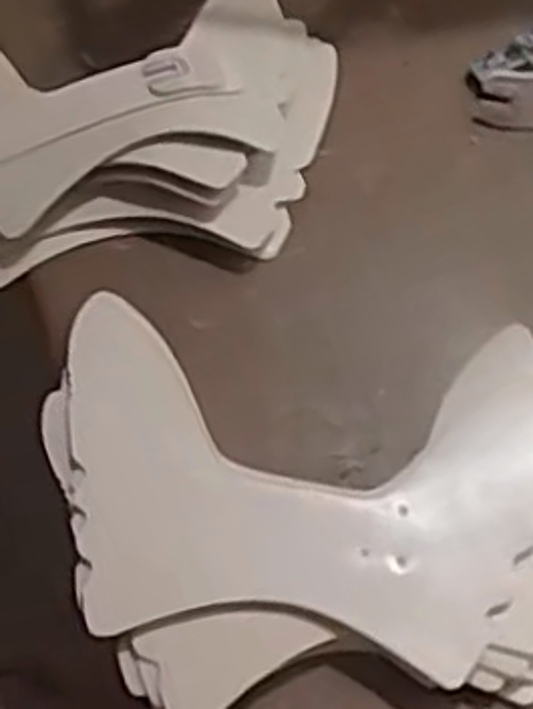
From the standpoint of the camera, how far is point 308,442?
0.519m

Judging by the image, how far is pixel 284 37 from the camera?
0.618 metres

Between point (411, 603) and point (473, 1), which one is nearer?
point (411, 603)

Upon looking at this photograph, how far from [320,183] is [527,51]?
13.9 centimetres

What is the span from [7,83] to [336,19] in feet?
0.624

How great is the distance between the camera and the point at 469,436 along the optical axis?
50.3cm

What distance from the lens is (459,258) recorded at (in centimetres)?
56.9

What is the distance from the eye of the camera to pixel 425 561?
1.555 ft

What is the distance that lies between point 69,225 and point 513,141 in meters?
0.234

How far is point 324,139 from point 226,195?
0.075 metres

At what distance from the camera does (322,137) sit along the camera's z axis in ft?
1.943

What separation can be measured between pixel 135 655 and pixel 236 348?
0.148 meters

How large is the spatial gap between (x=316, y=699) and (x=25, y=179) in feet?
0.893

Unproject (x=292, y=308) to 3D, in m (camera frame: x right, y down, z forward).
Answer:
(0.012, -0.022, 0.554)

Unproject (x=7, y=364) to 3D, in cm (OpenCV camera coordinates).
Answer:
(-28.0, 1.0, 125.2)

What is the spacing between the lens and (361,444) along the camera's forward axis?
519mm

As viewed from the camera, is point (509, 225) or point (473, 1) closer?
point (509, 225)

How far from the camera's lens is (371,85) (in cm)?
61.6

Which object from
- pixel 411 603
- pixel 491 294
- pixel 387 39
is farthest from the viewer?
pixel 387 39

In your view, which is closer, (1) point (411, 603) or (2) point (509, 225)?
(1) point (411, 603)

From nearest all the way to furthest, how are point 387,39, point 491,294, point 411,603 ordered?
point 411,603
point 491,294
point 387,39

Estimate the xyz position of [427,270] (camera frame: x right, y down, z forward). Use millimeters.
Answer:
(78, -41, 565)

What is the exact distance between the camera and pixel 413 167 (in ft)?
1.943
